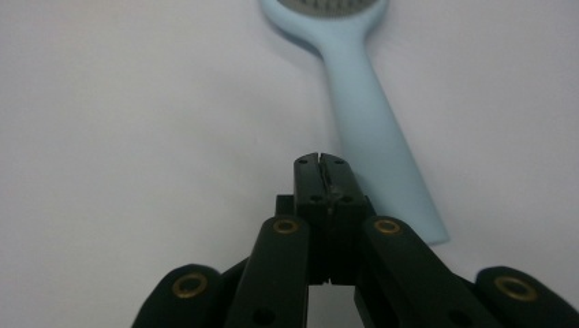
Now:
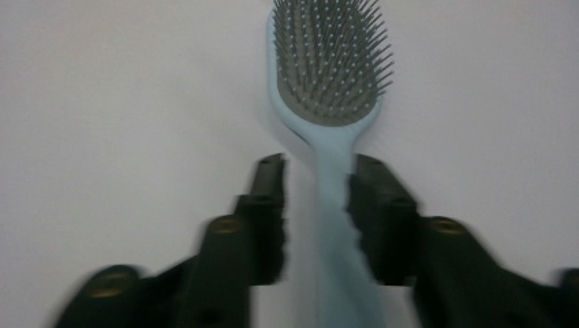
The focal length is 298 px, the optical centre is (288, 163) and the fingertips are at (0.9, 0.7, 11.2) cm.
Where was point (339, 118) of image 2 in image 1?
[343, 8]
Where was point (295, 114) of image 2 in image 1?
[292, 10]
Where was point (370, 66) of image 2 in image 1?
out of view
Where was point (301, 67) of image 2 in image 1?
out of view
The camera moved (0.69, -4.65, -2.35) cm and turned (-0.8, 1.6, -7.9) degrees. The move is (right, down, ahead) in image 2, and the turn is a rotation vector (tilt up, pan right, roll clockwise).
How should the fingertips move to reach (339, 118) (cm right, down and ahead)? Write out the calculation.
In image 1: (343, 8)
Lens distortion: small
Corrected for the turn = (343, 8) rotated by (0.8, -1.6, 7.9) degrees = (356, 12)
Shift in y = 12 - 118 = -106 px
Pixels from centre = 12 - 163 = -151 px
Depth = (focal length · move down - pixels from centre · move ahead) / shift = (298 · (-4.65) - (-151) · (-2.35)) / (-106) = (-1385.7 - 354.85) / (-106) = -1740.55 / (-106) = 16.4 cm
Right of the camera = (x - centre x) · depth / focal length = (339 - 288) · 16.4 / 298 = 2.8 cm
Down from the camera = (y - centre y) · depth / focal length = (118 - 163) · 16.4 / 298 = -2.5 cm
Offset = (right, down, depth) - fingertips = (2.8, -2.5, 16.4) - (0.9, 0.7, 11.2) = (1.9, -3.2, 5.2) cm
Would the fingertips close on that exact spot? no
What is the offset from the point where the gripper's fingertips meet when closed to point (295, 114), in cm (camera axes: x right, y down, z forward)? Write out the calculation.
In image 1: (292, 10)
Lens distortion: small
Corrected for the turn = (292, 10) rotated by (0.8, -1.6, 7.9) degrees = (305, 6)
Shift in y = 6 - 114 = -108 px
Pixels from centre = 6 - 163 = -157 px
Depth = (focal length · move down - pixels from centre · move ahead) / shift = (298 · (-4.65) - (-157) · (-2.35)) / (-108) = (-1385.7 - 368.95) / (-108) = -1754.65 / (-108) = 16.2 cm
Right of the camera = (x - centre x) · depth / focal length = (295 - 288) · 16.2 / 298 = 0.4 cm
Down from the camera = (y - centre y) · depth / focal length = (114 - 163) · 16.2 / 298 = -2.7 cm
Offset = (right, down, depth) - fingertips = (0.4, -2.7, 16.2) - (0.9, 0.7, 11.2) = (-0.5, -3.4, 5.0) cm
Would the fingertips close on that exact spot? no
